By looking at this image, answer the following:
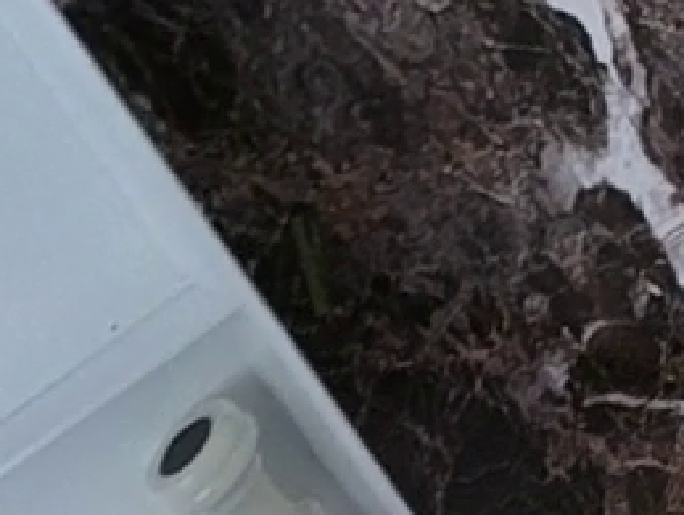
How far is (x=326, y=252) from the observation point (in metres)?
0.14

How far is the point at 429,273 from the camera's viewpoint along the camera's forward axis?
13.9 cm

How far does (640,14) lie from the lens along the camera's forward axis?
0.487 ft

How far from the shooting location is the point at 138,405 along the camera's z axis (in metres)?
0.12

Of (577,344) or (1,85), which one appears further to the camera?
(577,344)

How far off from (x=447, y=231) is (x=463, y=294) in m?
0.01

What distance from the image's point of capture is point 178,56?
12.8 centimetres

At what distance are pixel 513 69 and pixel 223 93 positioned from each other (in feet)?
0.15

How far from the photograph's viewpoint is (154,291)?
125 millimetres

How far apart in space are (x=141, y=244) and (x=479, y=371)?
5.7 cm

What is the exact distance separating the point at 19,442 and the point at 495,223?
7.9 cm

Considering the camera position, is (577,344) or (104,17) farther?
(577,344)

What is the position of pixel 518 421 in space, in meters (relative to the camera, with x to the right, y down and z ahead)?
(0.029, 0.026, 0.144)

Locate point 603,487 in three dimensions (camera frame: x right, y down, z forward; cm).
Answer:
(4.6, 3.9, 14.9)

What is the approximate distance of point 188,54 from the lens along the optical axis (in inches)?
5.05

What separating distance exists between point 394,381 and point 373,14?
0.06m

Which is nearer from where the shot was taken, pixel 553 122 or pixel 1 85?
pixel 1 85

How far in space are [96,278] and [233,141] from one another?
0.093 feet

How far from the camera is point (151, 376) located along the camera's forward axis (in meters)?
0.12

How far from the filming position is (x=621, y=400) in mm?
150

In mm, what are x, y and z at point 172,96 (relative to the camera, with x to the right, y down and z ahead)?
(-24, -23, 128)
